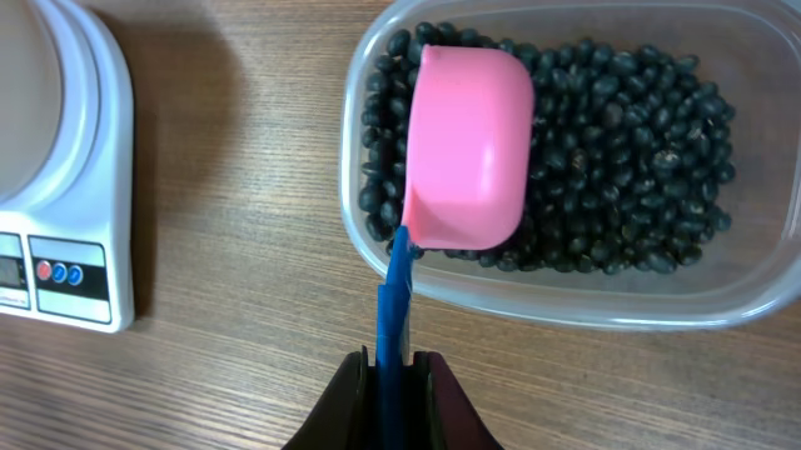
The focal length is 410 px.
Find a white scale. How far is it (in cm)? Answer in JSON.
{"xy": [65, 216], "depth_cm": 26.0}
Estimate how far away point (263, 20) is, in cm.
24.3
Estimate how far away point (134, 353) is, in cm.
28.1
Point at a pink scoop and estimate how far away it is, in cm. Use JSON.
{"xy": [473, 91], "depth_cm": 12.6}
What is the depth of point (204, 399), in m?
0.268
